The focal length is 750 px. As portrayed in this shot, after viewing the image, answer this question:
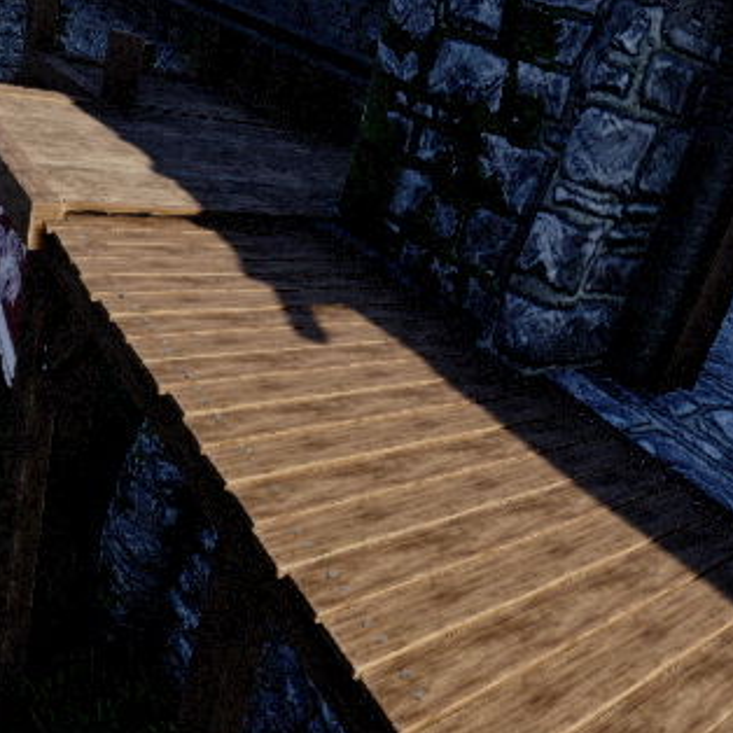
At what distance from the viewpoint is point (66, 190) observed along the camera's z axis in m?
6.99

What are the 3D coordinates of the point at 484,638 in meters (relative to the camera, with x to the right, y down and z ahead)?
(0.56, 1.22, 3.51)

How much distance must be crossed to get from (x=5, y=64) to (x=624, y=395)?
21.0 metres

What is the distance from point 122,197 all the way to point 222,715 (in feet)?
15.0

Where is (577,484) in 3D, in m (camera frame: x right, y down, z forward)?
(1.40, 0.75, 4.82)

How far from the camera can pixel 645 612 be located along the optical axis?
3882mm

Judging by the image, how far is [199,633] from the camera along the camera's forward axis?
473 cm

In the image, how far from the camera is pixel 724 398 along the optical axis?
6513 mm

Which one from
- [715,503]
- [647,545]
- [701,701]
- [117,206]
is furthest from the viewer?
[117,206]

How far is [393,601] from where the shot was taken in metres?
3.59

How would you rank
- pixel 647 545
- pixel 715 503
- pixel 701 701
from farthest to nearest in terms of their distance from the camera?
1. pixel 715 503
2. pixel 647 545
3. pixel 701 701

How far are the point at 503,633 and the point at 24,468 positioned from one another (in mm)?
5854

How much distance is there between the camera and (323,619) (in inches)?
135

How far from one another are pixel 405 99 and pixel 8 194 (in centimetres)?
373

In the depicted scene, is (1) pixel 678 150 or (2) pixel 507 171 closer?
(1) pixel 678 150

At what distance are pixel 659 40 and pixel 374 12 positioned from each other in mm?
6592

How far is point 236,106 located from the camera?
1278 centimetres

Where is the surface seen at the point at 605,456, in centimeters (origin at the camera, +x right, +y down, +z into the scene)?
(172, 63, 522)

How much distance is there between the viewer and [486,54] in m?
6.21

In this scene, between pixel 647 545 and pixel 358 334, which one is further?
pixel 358 334

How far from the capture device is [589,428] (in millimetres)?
5532

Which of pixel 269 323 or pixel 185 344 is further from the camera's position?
pixel 269 323

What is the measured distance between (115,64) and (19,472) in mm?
5277
